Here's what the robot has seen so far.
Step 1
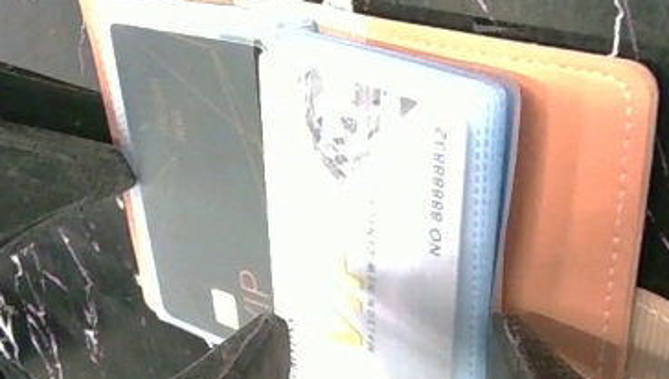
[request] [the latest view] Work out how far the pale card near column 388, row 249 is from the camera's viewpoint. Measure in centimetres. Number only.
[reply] 15.9
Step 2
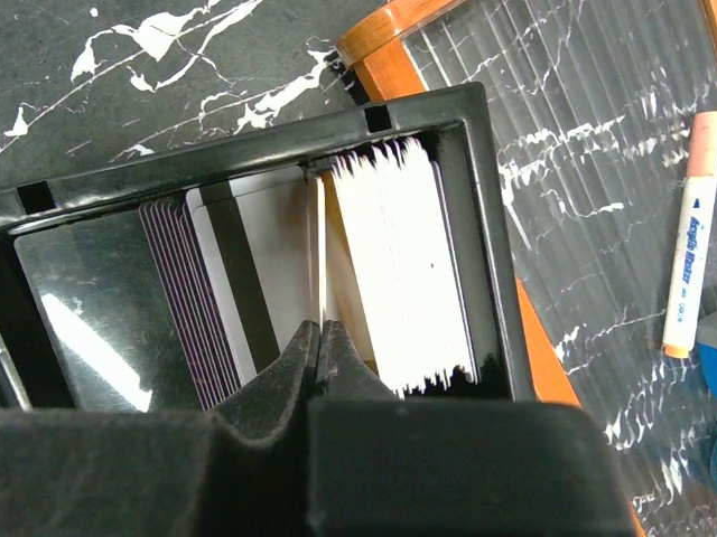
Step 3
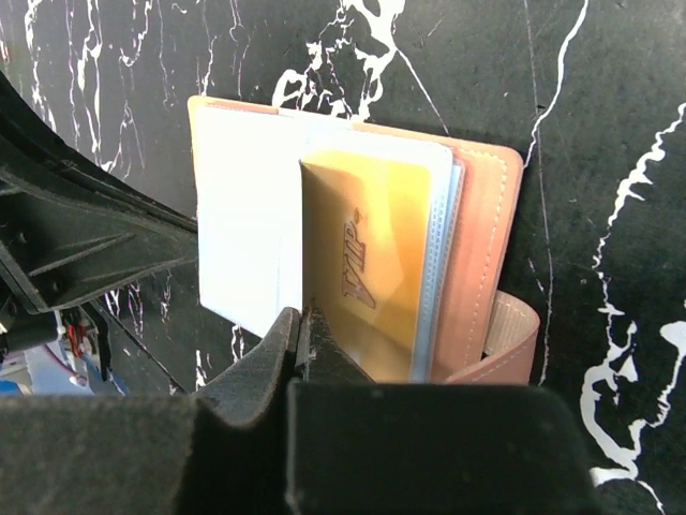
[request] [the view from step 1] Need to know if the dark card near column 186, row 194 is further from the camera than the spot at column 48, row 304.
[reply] No.
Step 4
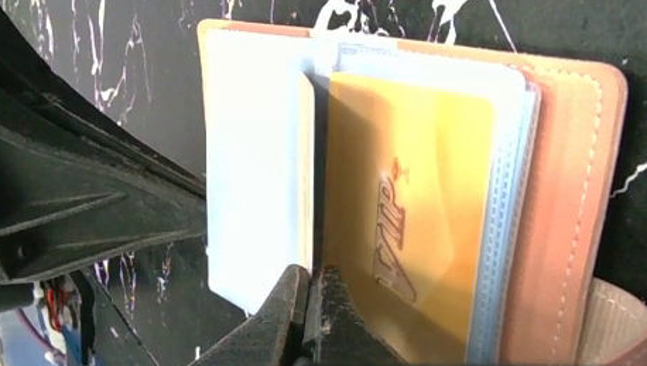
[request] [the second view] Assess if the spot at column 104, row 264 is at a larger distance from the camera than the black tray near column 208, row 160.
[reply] Yes.
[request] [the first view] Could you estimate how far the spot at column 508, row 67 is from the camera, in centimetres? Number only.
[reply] 13.4
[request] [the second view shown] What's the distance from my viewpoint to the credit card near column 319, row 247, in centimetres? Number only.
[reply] 17.3
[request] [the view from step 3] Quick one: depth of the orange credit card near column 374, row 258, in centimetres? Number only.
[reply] 15.0
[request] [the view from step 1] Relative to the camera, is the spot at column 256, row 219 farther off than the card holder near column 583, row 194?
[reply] Yes.
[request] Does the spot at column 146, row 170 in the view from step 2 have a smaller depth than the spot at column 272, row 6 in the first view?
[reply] Yes.
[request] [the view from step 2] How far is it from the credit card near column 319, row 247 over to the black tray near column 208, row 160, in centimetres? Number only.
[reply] 5.7
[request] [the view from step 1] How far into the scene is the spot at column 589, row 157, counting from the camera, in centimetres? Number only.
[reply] 12.6
